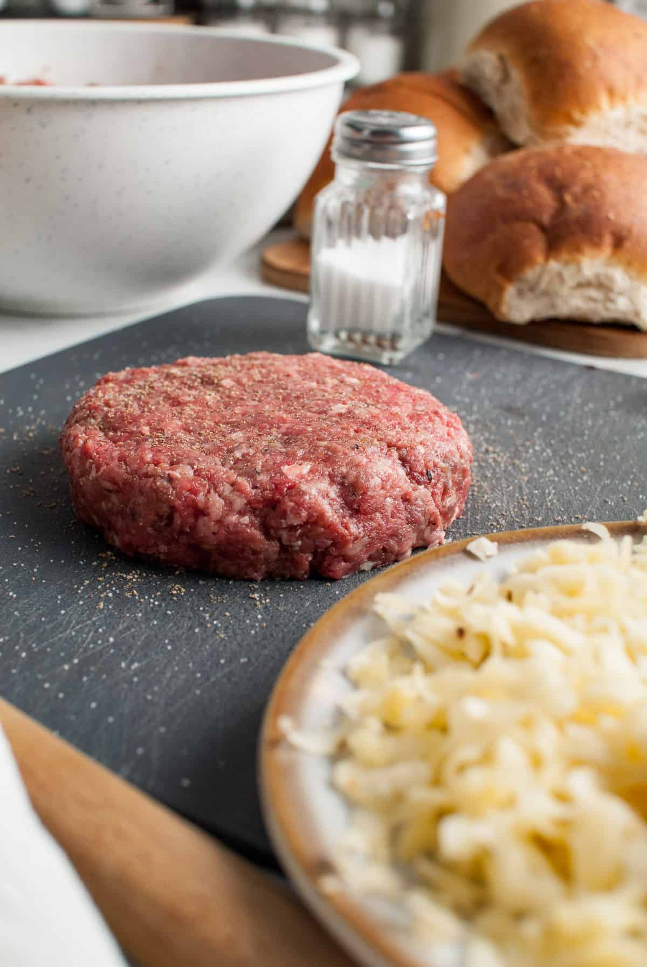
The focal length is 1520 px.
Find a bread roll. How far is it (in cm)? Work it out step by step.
Pixel: (449, 121)
Opposite edges: (298, 200), (487, 109)
Size in the image = √((487 − 298)² + (200 − 109)²) = 210 px
Real size ≈ 9.0 cm
Distance from the camera = focal length × real size / size in the image = 1520 × 9.0 / 210 = 65.1 cm
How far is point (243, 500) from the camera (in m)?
0.408
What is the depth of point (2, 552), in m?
0.420
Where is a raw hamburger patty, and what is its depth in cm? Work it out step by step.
Pixel: (267, 463)
Opposite edges: (64, 454), (467, 475)
Size in the image = √((467 − 64)² + (475 − 454)²) = 404 px
Real size ≈ 11.2 cm
Distance from the camera = focal length × real size / size in the image = 1520 × 11.2 / 404 = 42.1 cm
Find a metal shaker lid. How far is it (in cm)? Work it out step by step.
Pixel: (385, 138)
Opposite edges: (335, 134), (436, 143)
Size in the image = √((436 − 335)² + (143 − 134)²) = 101 px
Real size ≈ 3.5 cm
Distance from the camera = focal length × real size / size in the image = 1520 × 3.5 / 101 = 52.7 cm
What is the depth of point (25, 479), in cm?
45.3
